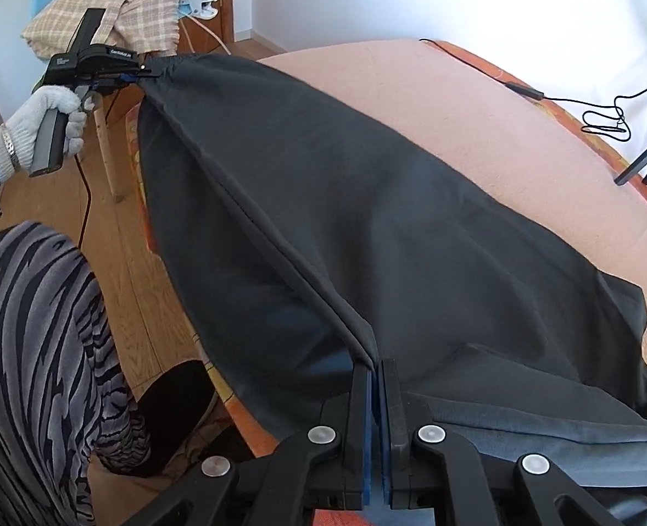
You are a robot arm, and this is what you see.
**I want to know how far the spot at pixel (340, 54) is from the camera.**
approximately 18.9 inches

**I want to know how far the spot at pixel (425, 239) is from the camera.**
approximately 9.6 inches

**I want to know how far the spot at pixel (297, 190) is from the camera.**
approximately 10.6 inches

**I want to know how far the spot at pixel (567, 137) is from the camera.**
approximately 14.9 inches

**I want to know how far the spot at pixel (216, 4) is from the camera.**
approximately 46.6 inches

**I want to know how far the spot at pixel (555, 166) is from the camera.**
approximately 13.0 inches

